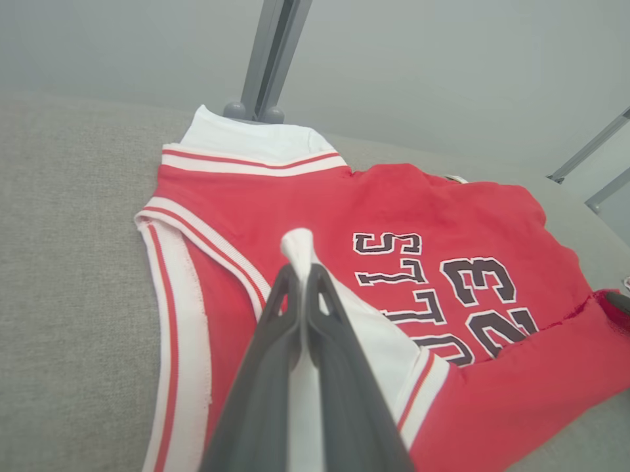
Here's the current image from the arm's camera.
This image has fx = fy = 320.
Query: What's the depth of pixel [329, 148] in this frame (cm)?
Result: 30.7 cm
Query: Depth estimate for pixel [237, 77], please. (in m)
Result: 0.562 m
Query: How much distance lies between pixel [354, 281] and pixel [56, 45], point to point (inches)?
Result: 21.5 in
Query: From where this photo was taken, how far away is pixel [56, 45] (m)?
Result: 0.443 m
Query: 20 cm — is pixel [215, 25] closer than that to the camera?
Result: no
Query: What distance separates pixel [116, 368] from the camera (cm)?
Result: 13.7 cm
